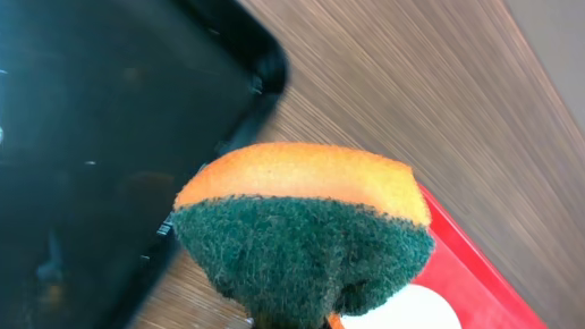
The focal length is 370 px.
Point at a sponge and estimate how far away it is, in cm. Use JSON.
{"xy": [301, 218], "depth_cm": 7.1}
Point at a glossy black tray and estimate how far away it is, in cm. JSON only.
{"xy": [137, 78], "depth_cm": 22.0}
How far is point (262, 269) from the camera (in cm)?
7.5
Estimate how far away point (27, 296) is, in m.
0.200
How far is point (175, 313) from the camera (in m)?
0.241
